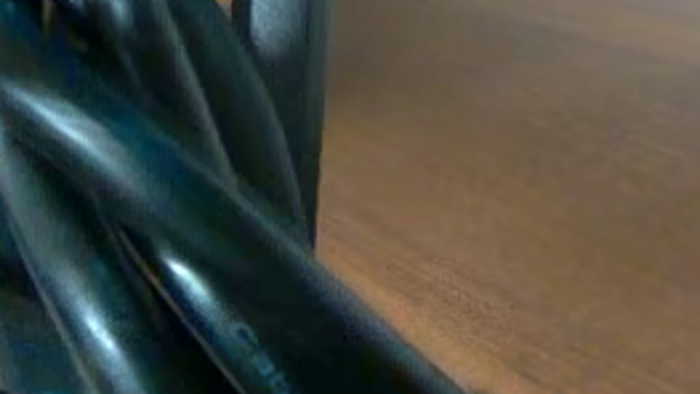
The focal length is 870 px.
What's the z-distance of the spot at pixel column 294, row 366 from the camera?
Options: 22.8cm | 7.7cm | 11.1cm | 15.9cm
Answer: 7.7cm
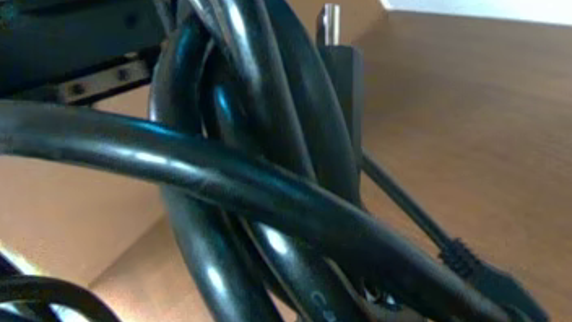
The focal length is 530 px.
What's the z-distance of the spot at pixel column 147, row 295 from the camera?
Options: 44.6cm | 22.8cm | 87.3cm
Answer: 87.3cm
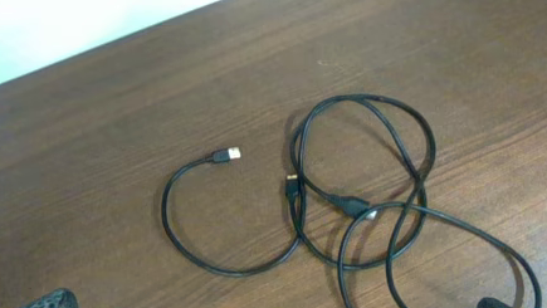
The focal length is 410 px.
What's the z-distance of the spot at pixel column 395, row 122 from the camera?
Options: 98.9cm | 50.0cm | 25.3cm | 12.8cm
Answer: 50.0cm
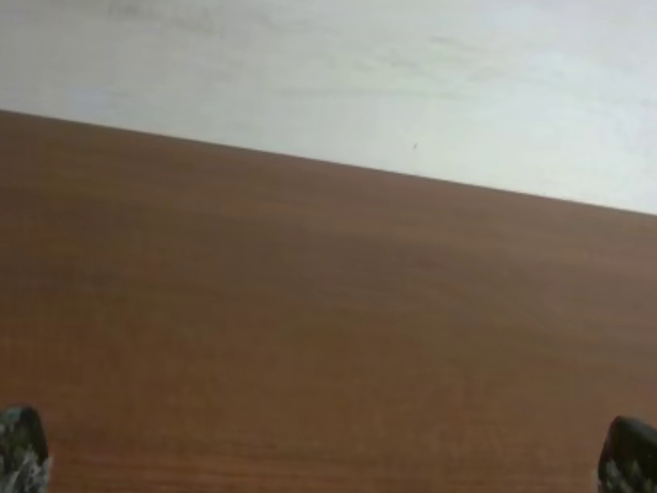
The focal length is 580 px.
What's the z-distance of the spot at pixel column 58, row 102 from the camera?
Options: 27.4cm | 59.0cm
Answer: 59.0cm
